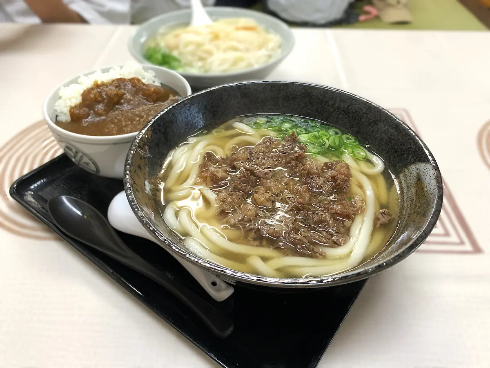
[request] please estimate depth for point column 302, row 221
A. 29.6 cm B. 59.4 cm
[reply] A
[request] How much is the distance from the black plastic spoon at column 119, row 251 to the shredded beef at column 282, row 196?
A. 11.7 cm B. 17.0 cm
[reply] A
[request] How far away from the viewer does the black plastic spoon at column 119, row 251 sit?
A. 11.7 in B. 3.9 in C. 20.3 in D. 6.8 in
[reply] A
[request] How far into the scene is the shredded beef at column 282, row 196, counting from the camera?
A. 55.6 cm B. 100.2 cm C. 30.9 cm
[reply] C
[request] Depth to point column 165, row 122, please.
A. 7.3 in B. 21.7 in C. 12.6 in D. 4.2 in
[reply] C
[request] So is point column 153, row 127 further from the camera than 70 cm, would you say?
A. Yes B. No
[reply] B
